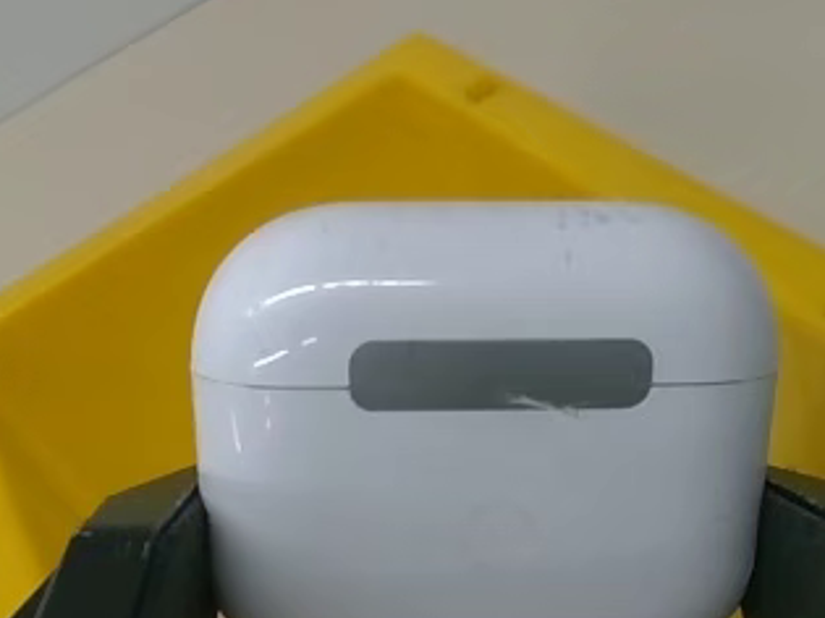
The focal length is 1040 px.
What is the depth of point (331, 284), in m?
0.083
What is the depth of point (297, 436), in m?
0.084
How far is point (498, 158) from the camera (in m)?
0.162
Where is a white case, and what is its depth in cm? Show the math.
Pixel: (480, 417)
Edge pixels: (197, 441), (766, 441)
Size in the image = 766 - 197 = 569 px
Actual size ~ 4.7 cm
Distance from the camera = focal length * actual size / size in the image = 1040 * 4.7 / 569 = 8.6 cm
